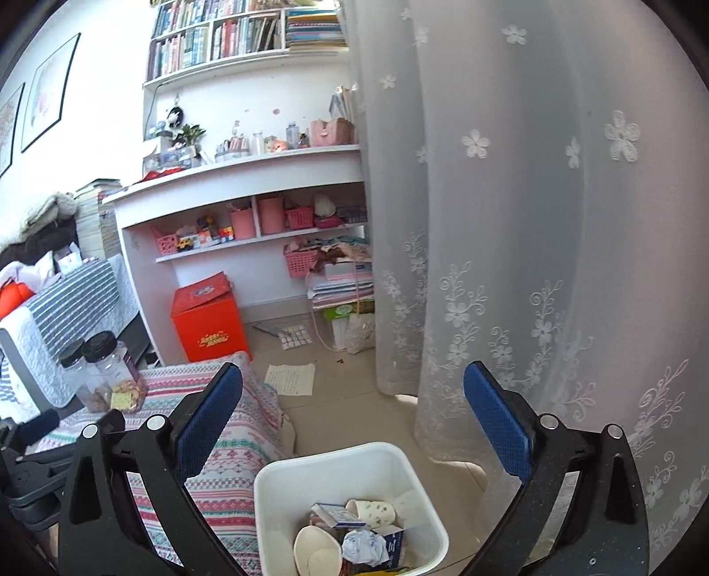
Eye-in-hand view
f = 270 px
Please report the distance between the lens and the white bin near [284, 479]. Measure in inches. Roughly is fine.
That's 13 in.

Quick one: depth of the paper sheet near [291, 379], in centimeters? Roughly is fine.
Approximately 91 cm.

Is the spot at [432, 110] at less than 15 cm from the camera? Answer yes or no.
no

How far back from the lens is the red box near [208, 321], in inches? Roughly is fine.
Its depth is about 35 in.

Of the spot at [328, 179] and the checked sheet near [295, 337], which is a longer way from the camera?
The checked sheet near [295, 337] is the more distant one.

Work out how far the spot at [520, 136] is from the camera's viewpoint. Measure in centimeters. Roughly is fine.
It's roughly 25 cm from the lens.

